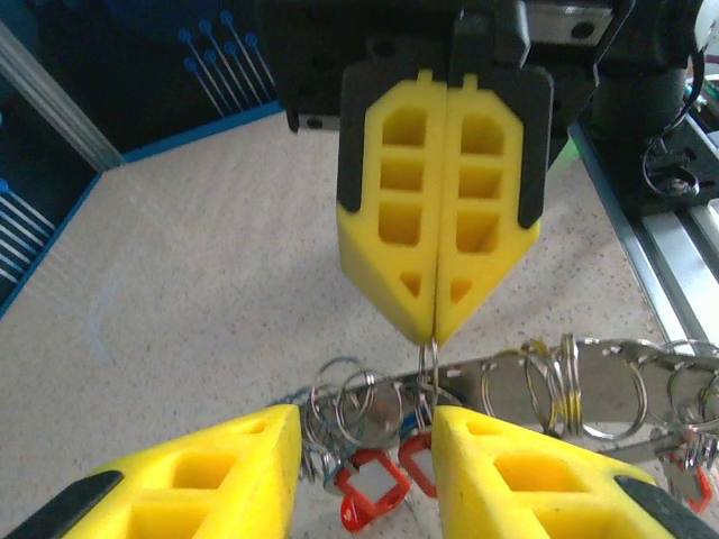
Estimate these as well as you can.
From the fingertips, the distance to the flat silvery plate located at column 611, row 393 comes to 6.9 cm.
